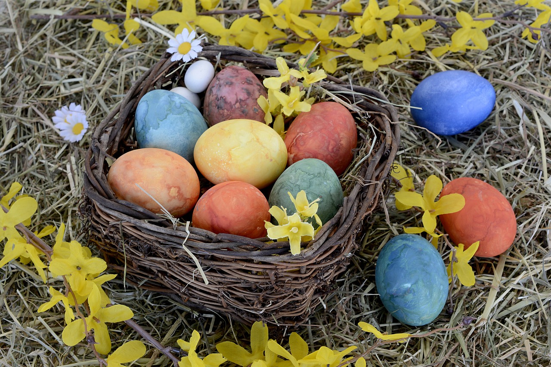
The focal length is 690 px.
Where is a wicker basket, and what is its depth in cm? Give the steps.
Position in the image: (227, 254)
Edges: (88, 232), (381, 195)
Size in the image = sqrt((381 - 88)^2 + (232 - 195)^2) = 295 px
Real size ≈ 17.4 cm
Depth = focal length * real size / size in the image = 690 * 17.4 / 295 = 40.7 cm
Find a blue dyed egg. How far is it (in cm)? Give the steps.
Position in the image: (411, 279)
Edges: (401, 234), (422, 325)
Size in the image = sqrt((422 - 401)^2 + (325 - 234)^2) = 93 px
Real size ≈ 5.7 cm
Depth = focal length * real size / size in the image = 690 * 5.7 / 93 = 42.3 cm
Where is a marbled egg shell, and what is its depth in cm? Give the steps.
Position in the image: (241, 153)
Edges: (194, 150), (286, 155)
Size in the image = sqrt((286 - 194)^2 + (155 - 150)^2) = 92 px
Real size ≈ 5.8 cm
Depth = focal length * real size / size in the image = 690 * 5.8 / 92 = 43.5 cm
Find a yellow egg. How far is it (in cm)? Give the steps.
Position in the image: (155, 180)
Edges: (110, 167), (198, 192)
Size in the image = sqrt((198 - 110)^2 + (192 - 167)^2) = 91 px
Real size ≈ 5.6 cm
Depth = focal length * real size / size in the image = 690 * 5.6 / 91 = 42.5 cm
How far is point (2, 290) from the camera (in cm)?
45.2
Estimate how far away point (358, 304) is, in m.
0.452
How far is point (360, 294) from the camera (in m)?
0.448
